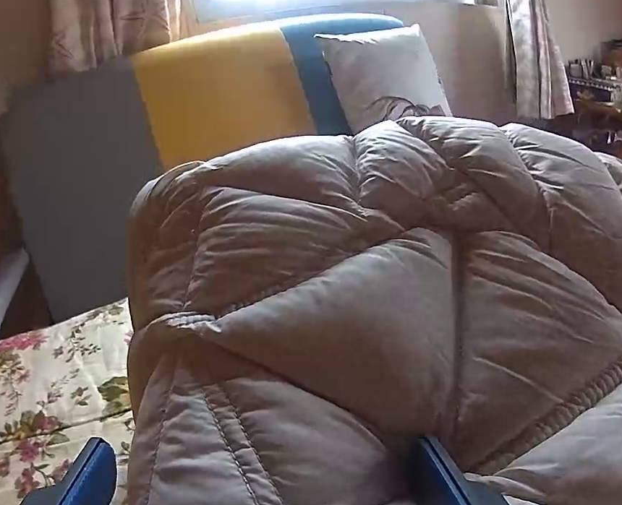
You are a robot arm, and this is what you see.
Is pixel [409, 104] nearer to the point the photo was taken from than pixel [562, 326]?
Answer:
no
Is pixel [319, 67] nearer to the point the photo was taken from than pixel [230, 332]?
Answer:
no
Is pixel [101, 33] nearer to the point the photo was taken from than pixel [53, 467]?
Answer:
no
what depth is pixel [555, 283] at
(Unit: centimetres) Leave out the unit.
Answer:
12.5
